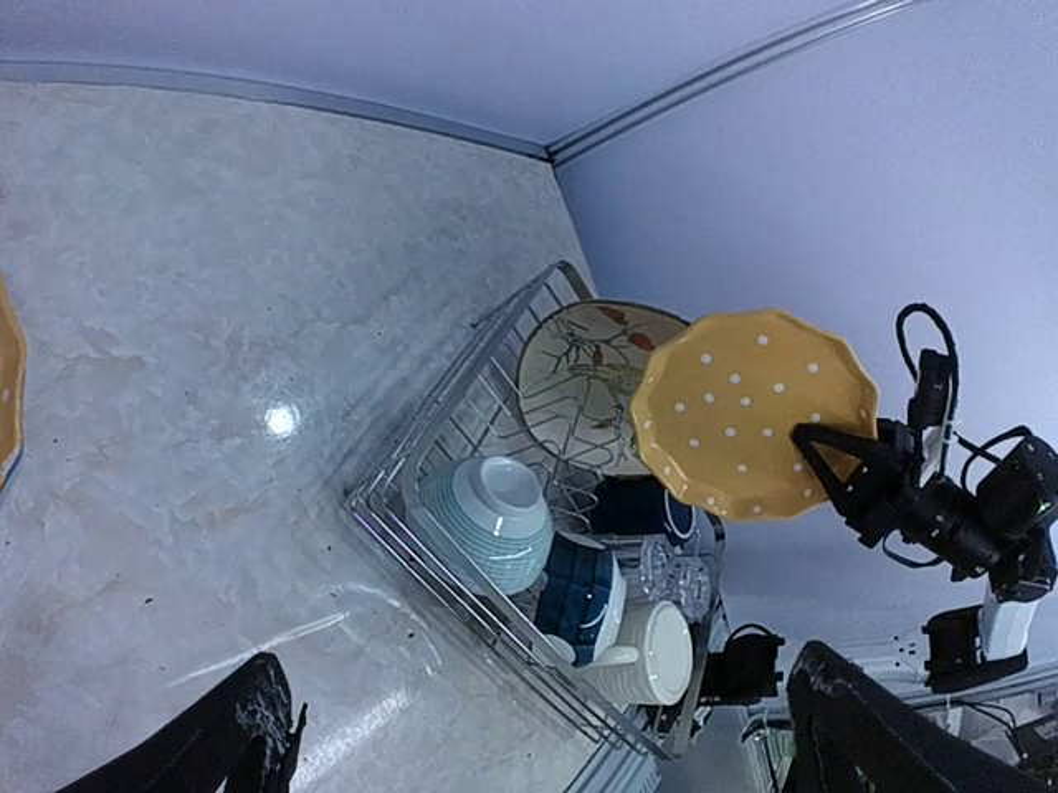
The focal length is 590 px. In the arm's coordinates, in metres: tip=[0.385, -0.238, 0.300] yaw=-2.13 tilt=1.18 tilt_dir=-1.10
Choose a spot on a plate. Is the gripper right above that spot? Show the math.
Plate: pixel (724, 392)
Spot straight below the gripper: (134, 639)
Gap right in the picture ≈ 0.307 m
Gap up in the picture ≈ 0.194 m
Picture right, in the arm's axes = (cos(yaw), sin(yaw)) = (cos(-2.13), sin(-2.13)) = (-0.531, -0.848)
Picture up, in the arm's axes = (-sin(yaw), cos(yaw)) = (0.848, -0.531)
Move = gap right · picture right + gap up · picture up = 0.307 · (-0.531, -0.848) + 0.194 · (0.848, -0.531) = (0.001, -0.363) m
New position = tip + move = (0.385, -0.238) + (0.001, -0.363) = (0.386, -0.601) m
Distance to move = √(0.001² + (-0.363)²) = 0.363 m
Lined up (within 0.02 m)? 0.363 ≥ 0.02, so no
